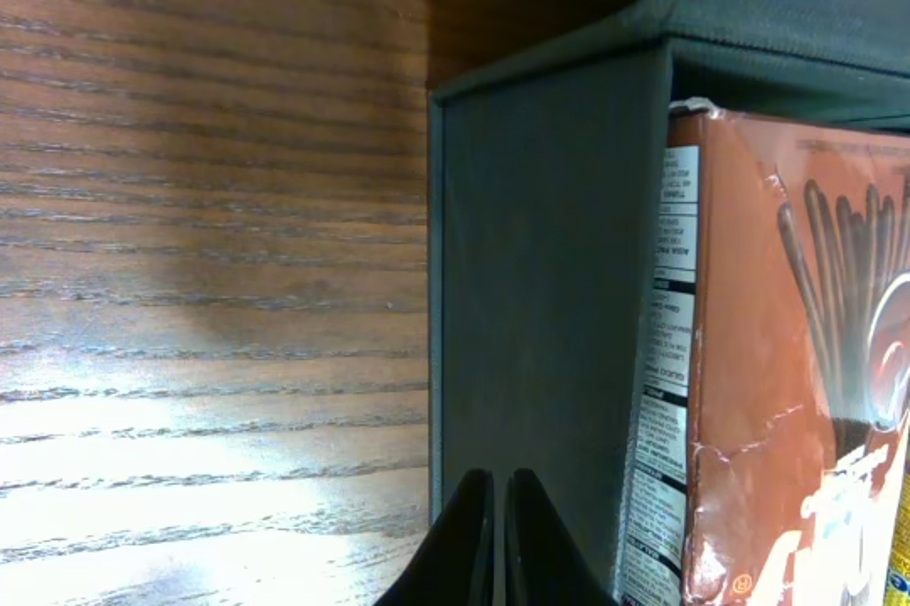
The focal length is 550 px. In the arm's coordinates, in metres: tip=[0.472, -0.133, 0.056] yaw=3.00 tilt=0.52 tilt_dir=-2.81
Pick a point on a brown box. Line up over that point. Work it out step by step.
Brown box: pixel (770, 418)
Going straight down, the gripper lands at: (385, 378)
Error right in the image: about 0.035 m
Error up in the image: about 0.018 m, ignoring height (the point only appears below the landing spot because of the viewpoint)
Image right, in the arm's axes = (cos(yaw), sin(yaw)) = (cos(3.00), sin(3.00)) = (-0.990, 0.141)
Image up, in the arm's axes = (-sin(yaw), cos(yaw)) = (-0.141, -0.990)
Move = error right * image right + error up * image up = 0.035 * (-0.990, 0.141) + 0.018 * (-0.141, -0.990) = (-0.037, -0.013) m
New position = tip + move = (0.472, -0.133) + (-0.037, -0.013) = (0.435, -0.146) m
Length of the move = sqrt((-0.037)^2 + (-0.013)^2) = 0.039 m
Lined up before moving (within 0.02 m)? 0.039 >= 0.02, so no
